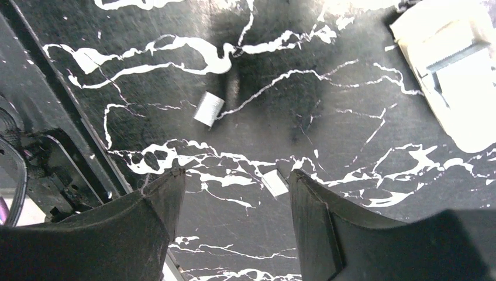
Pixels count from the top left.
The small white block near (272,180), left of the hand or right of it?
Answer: right
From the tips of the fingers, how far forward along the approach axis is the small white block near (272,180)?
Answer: 1.3 cm
